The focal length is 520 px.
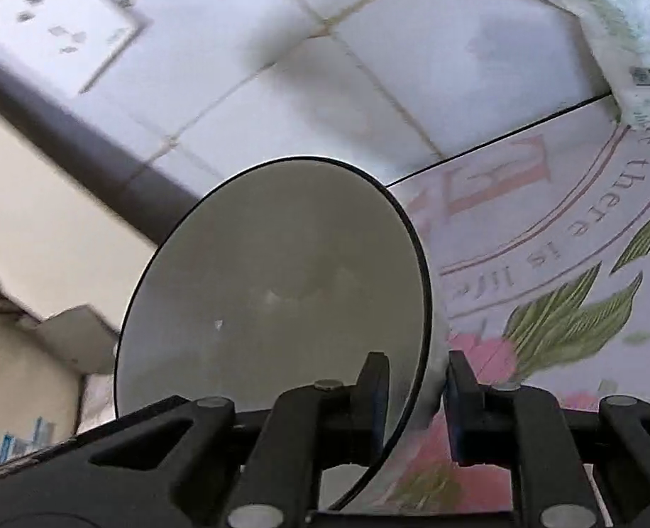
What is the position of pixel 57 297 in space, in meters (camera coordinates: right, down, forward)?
(-0.281, 0.036, 0.503)

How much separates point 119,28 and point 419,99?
20.4 cm

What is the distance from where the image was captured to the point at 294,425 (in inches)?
3.34

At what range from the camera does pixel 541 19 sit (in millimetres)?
266

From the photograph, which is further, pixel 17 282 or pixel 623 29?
pixel 17 282

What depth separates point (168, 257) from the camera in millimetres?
184

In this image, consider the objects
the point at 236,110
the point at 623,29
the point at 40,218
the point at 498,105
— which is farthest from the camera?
the point at 40,218

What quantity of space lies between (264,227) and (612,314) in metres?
0.148

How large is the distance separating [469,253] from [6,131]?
0.338 meters

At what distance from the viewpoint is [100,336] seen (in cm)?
51.9

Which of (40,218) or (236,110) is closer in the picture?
(236,110)

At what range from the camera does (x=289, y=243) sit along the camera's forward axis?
7.10 inches

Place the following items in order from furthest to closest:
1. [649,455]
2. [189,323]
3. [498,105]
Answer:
[498,105] > [189,323] > [649,455]

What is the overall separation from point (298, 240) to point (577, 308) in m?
0.128

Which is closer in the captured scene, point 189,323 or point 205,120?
point 189,323

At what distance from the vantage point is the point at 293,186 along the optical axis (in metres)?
0.175

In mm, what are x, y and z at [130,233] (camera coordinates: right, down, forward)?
(-154, -22, 398)

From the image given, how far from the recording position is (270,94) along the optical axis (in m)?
0.342

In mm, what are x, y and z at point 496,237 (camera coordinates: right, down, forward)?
(90, -14, 268)

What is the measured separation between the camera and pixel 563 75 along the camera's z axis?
290 mm

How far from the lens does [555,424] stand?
3.08 inches

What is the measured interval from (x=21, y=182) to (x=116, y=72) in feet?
0.426

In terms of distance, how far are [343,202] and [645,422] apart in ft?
0.377
